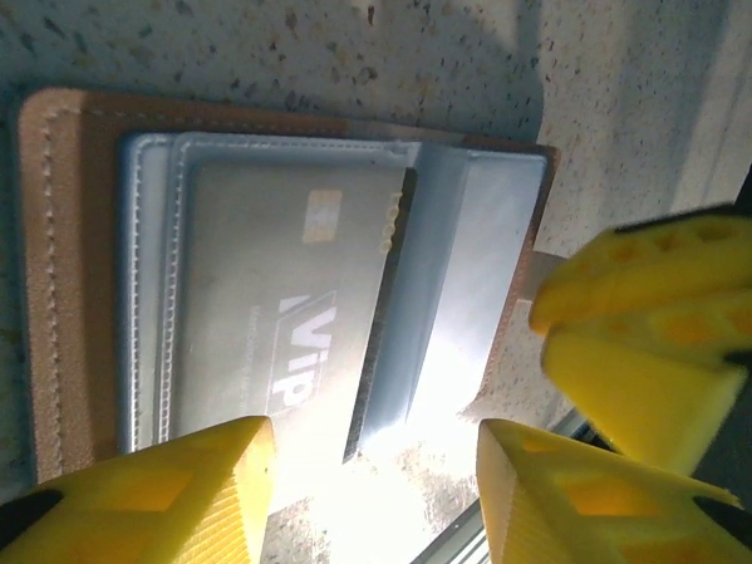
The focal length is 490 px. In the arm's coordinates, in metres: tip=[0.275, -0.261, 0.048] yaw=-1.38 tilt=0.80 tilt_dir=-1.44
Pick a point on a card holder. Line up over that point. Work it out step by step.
Card holder: at (79, 278)
Where the gripper would land: (285, 372)
Gap right in the image ~ -0.032 m
Gap up in the image ~ 0.037 m
Image right, in the arm's axes = (cos(yaw), sin(yaw)) = (cos(-1.38), sin(-1.38)) = (0.190, -0.982)
Image up, in the arm's axes = (-sin(yaw), cos(yaw)) = (0.982, 0.190)
Move = gap right * image right + gap up * image up = -0.032 * (0.190, -0.982) + 0.037 * (0.982, 0.190) = (0.030, 0.038) m
Target = tip + move = (0.275, -0.261) + (0.030, 0.038) = (0.305, -0.223) m
Length of the move = sqrt(0.030**2 + 0.038**2) = 0.048 m
Already lined up (within 0.02 m)? 0.048 >= 0.02, so no
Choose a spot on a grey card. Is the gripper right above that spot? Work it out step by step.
Grey card: at (280, 290)
Where the gripper would land: (285, 372)
Gap right in the image ~ 0.001 m
Gap up in the image ~ 0.022 m
Image right, in the arm's axes = (cos(yaw), sin(yaw)) = (cos(-1.38), sin(-1.38)) = (0.190, -0.982)
Image up, in the arm's axes = (-sin(yaw), cos(yaw)) = (0.982, 0.190)
Move = gap right * image right + gap up * image up = 0.001 * (0.190, -0.982) + 0.022 * (0.982, 0.190) = (0.022, 0.003) m
Target = tip + move = (0.275, -0.261) + (0.022, 0.003) = (0.297, -0.258) m
Length of the move = sqrt(0.022**2 + 0.003**2) = 0.022 m
Lined up (within 0.02 m)? 0.022 >= 0.02, so no
